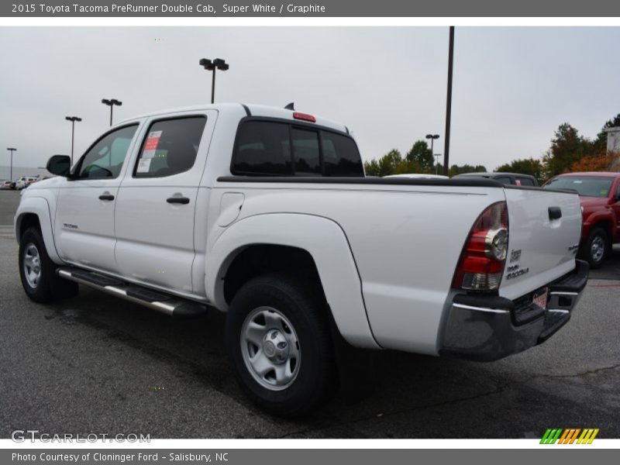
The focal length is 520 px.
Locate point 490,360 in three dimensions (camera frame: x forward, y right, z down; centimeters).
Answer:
(247, 86, 61)

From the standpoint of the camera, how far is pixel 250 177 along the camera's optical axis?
354 cm

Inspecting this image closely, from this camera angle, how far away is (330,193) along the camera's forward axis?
9.29 ft

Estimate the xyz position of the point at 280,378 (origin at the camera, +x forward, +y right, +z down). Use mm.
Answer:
(3076, -177, 867)

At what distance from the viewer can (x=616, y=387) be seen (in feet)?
12.5

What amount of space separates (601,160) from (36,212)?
38.8 metres

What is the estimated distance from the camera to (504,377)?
395 centimetres

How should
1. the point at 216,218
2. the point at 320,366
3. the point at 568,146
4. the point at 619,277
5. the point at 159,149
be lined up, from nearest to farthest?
the point at 320,366, the point at 216,218, the point at 159,149, the point at 619,277, the point at 568,146

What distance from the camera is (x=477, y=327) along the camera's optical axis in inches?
94.0

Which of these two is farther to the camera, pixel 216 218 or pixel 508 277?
pixel 216 218

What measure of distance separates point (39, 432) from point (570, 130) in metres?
54.4

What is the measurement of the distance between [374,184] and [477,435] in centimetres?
160

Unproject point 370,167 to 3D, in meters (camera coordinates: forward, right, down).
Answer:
(63.25, 7.42, -7.89)

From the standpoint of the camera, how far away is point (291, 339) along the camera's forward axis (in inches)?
120

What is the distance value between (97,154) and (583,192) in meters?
9.12

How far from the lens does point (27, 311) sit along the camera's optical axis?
545 centimetres

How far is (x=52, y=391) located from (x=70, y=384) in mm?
134

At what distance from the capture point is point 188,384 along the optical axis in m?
3.62

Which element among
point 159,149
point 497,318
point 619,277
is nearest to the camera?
point 497,318

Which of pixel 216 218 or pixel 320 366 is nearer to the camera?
pixel 320 366

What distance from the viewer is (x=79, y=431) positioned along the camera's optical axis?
9.59ft

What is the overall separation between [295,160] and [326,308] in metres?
1.63

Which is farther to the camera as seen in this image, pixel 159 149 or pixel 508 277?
pixel 159 149
